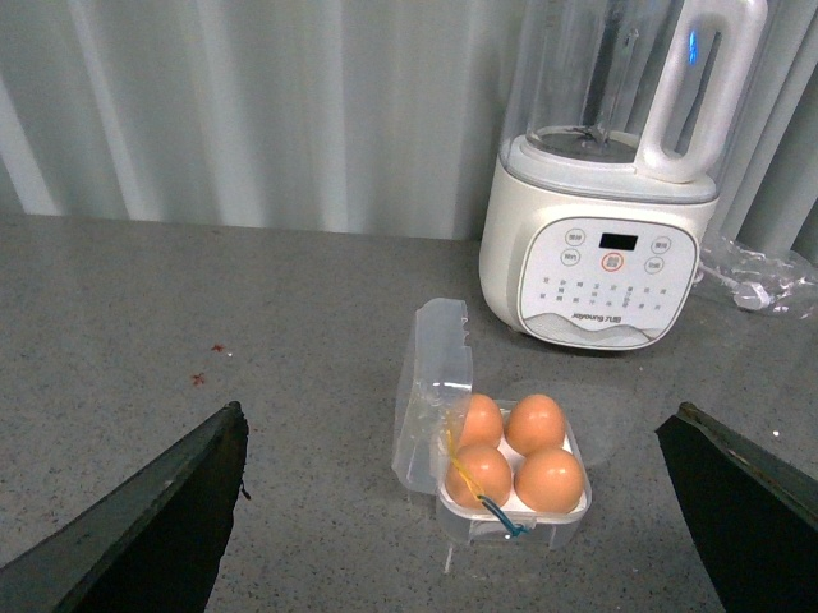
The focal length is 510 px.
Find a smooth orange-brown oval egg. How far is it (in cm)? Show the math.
Pixel: (534, 427)
Edge pixels: (505, 431), (563, 416)
Span in pixels = sqrt((563 - 505)**2 + (431 - 416)**2) = 60 px
Physical span ~ 4.2 cm
Distance from the camera = focal length * physical span / span in pixels = 510 * 4.2 / 60 = 35.7 cm
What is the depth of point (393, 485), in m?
0.360
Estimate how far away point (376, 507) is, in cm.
34.3
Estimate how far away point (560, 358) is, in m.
0.508
